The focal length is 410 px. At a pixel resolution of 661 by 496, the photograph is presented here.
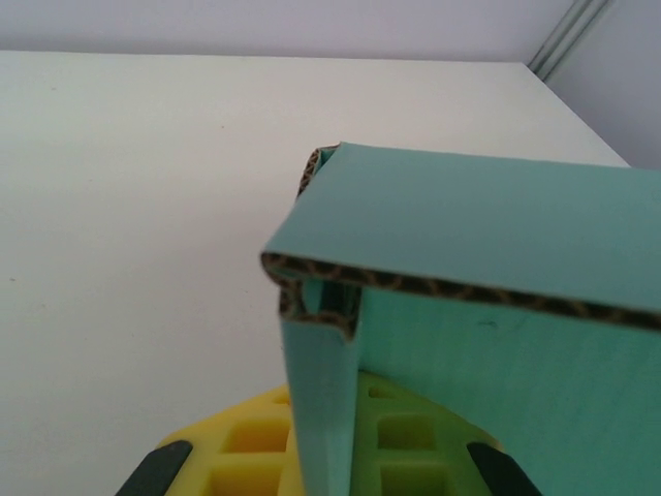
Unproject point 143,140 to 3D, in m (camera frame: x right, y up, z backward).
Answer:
(-0.142, 0.083, -0.310)

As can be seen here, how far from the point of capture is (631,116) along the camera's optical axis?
1.824 ft

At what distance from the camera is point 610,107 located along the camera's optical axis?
0.577 meters

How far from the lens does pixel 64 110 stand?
0.996 feet

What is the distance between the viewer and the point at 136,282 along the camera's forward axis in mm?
244

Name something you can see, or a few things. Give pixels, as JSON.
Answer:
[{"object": "box", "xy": [485, 257]}]

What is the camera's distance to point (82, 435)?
19.2 cm

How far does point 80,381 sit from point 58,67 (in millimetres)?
265

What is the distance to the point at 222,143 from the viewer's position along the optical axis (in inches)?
13.14

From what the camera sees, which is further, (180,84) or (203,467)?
(180,84)

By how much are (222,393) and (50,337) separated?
9.5 cm

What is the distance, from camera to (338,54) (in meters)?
0.475

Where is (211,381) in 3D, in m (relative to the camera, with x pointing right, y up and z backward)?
(-0.064, -0.074, -0.224)

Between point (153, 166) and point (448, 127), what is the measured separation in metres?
0.317

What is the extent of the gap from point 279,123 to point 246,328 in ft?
0.667

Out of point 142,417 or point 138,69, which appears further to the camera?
point 138,69

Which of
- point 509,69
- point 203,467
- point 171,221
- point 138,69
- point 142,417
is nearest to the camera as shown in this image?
point 203,467

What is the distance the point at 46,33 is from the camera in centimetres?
33.8
